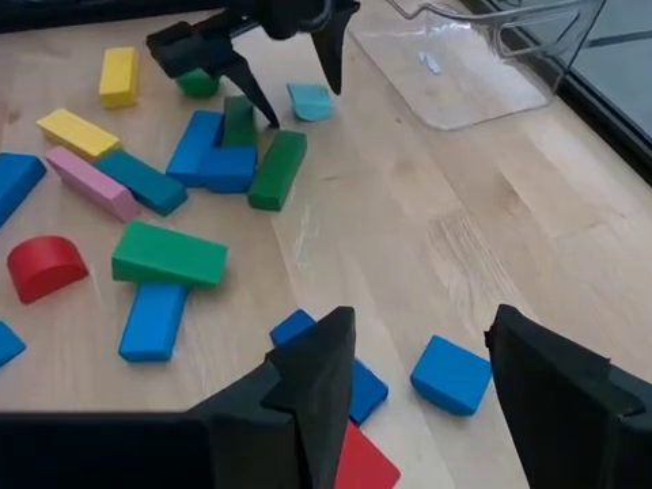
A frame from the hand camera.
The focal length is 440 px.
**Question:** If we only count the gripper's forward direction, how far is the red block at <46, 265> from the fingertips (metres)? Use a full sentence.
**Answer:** The axial distance from the jaws to the red block at <46, 265> is 0.145 m.

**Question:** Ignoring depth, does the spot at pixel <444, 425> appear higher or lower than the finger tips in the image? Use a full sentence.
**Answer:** The spot at pixel <444, 425> is lower in the image.

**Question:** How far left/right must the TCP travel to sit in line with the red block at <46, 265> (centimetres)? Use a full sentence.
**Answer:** Lining my fingers up with the red block at <46, 265> takes a sideways move of 21.5 cm left.

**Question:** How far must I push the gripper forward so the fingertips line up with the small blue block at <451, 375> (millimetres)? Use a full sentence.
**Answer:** The small blue block at <451, 375> lies ahead of the gripper tips, along the gripper axis, by 101 mm.

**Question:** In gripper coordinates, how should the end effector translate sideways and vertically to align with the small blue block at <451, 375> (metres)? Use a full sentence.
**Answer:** To center the small blue block at <451, 375> on the tool axis, the gripper moves 0.025 m right and 0.091 m down.

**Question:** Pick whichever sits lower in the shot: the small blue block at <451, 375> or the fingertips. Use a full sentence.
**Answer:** In the shot, the small blue block at <451, 375> appears lower than the fingertips.

